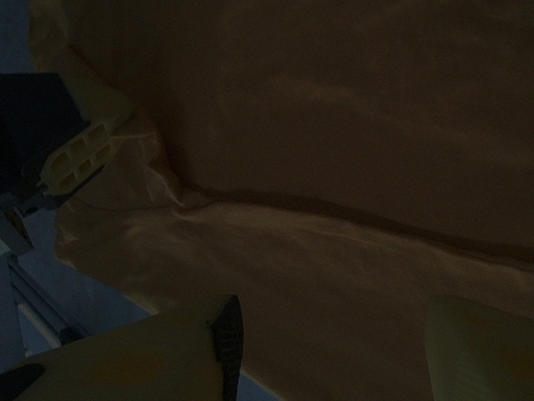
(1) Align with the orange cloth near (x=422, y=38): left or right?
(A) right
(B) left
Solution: A
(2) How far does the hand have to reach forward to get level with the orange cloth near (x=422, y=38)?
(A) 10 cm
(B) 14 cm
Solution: A
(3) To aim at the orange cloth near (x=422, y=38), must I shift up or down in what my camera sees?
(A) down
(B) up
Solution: B
